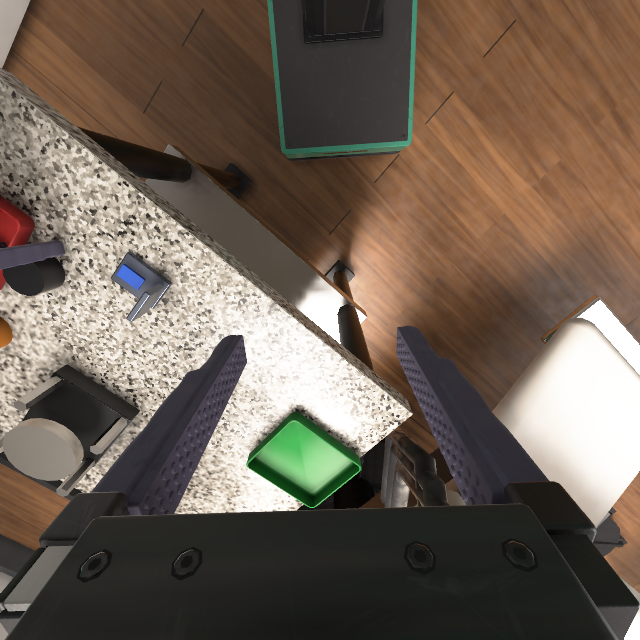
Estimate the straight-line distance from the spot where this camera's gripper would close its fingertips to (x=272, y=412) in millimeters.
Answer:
335

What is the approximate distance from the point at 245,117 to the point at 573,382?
4.589 ft

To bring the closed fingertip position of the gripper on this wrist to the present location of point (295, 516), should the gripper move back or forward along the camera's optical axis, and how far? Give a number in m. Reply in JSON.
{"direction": "back", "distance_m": 0.112}

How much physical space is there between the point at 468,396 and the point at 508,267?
1433mm

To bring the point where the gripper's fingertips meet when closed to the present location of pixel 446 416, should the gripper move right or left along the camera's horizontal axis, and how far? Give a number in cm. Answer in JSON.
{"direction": "right", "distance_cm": 3.9}

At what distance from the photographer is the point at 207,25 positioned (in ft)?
3.39

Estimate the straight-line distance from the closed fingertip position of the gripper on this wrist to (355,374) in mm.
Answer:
289

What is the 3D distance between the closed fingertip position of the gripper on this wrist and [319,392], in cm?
30.3

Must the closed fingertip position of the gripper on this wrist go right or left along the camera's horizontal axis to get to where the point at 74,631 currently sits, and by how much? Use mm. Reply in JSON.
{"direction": "left", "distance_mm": 34}

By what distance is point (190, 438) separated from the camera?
101 millimetres

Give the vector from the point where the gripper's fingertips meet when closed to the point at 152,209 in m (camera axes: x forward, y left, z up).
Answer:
(0.201, 0.198, 0.144)

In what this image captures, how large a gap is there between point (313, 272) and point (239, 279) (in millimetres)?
435

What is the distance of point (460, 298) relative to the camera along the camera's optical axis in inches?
53.37

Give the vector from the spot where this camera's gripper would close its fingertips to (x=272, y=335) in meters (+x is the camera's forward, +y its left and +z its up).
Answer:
(0.257, 0.065, -0.008)

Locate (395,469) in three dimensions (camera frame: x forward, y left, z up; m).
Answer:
(0.625, -0.151, -0.300)

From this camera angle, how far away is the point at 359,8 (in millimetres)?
728

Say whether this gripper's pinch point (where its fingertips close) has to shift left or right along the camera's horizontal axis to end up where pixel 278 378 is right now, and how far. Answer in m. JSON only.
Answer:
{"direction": "left", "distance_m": 0.060}

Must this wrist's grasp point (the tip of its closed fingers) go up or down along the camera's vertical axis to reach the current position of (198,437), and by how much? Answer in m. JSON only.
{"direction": "down", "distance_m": 0.026}

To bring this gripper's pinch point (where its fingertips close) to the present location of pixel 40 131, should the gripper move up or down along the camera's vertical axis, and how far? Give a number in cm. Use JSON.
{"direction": "up", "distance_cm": 22.0}

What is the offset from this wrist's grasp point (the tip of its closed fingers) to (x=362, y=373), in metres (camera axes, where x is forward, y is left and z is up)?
(0.276, -0.060, -0.063)
